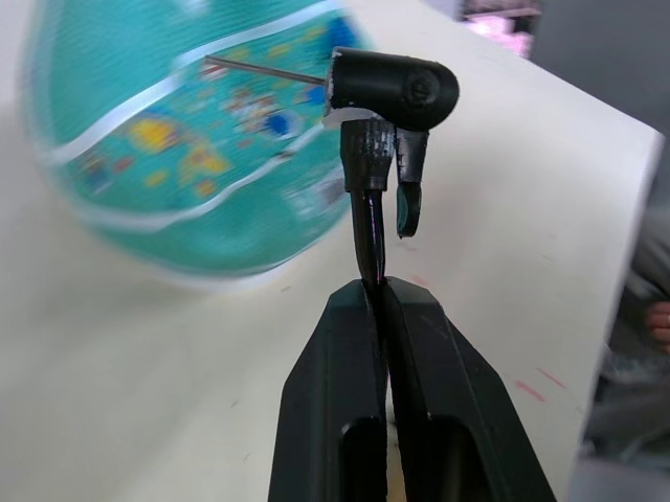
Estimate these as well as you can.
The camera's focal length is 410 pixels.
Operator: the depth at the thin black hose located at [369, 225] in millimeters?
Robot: 94 millimeters.
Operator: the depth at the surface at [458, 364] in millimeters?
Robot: 66 millimeters.
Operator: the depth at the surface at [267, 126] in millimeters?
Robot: 212 millimeters.
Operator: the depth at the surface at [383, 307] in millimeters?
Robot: 90 millimeters.
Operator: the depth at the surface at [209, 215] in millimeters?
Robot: 185 millimeters.
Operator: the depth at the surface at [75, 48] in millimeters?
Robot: 159 millimeters.
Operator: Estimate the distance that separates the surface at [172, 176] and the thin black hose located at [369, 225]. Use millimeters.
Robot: 126 millimeters.
